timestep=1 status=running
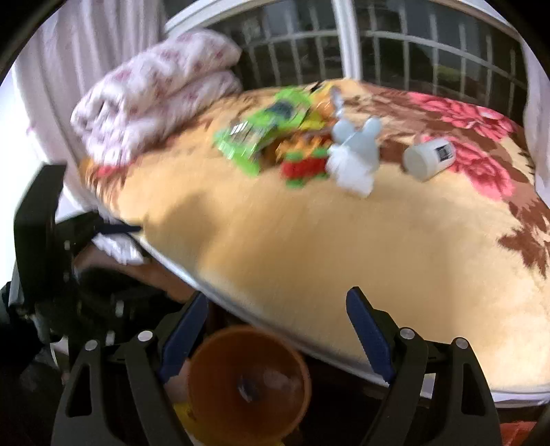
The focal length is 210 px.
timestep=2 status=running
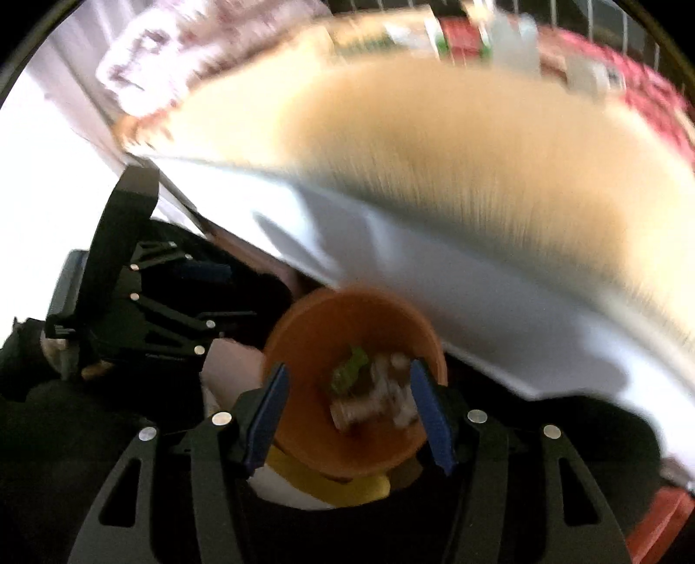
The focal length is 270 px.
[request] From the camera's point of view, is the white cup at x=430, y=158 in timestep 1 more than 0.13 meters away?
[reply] yes
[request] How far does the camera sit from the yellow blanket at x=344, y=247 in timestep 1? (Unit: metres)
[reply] 0.164 meters
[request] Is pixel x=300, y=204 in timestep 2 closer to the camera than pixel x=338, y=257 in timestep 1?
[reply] no
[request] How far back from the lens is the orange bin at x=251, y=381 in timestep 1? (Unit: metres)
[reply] 0.471 meters
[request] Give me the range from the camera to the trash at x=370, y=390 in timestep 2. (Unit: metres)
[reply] 0.480 meters
